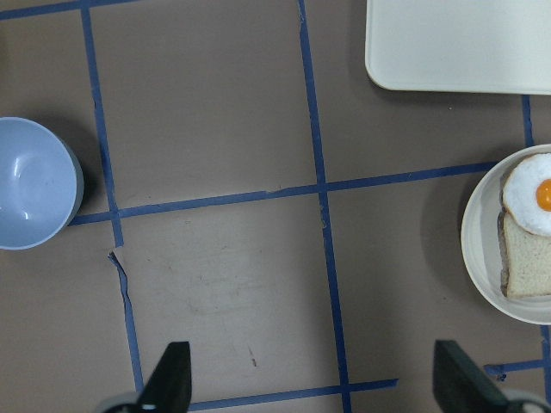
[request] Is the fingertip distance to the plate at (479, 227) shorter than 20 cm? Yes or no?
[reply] no
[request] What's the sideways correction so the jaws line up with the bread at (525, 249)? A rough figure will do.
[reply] right by 10 in
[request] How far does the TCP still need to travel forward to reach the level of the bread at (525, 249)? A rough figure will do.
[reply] roughly 11 in
